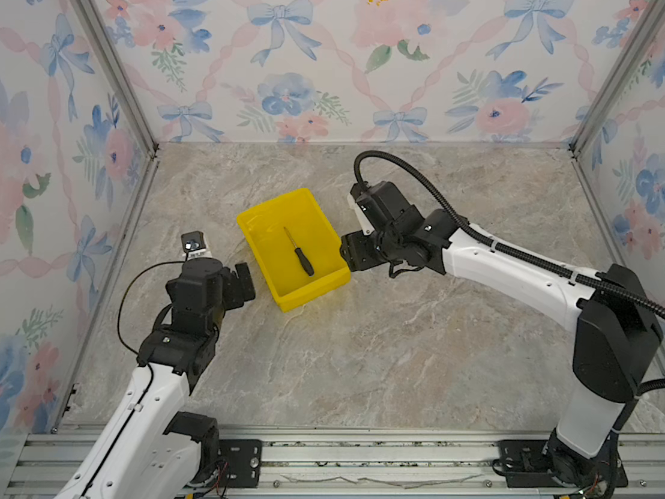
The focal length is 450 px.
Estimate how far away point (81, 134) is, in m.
0.96
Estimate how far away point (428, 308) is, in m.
0.93
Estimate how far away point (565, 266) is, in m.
0.51
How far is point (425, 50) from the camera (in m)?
1.04
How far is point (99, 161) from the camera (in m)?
1.02
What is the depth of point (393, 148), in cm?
122.3
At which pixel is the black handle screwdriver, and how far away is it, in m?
(306, 265), 0.977 m
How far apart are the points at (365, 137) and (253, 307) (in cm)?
56.3
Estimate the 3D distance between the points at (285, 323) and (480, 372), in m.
0.39
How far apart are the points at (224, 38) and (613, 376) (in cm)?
94.7
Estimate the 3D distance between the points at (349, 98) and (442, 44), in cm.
26.3
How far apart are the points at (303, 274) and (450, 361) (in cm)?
34.6
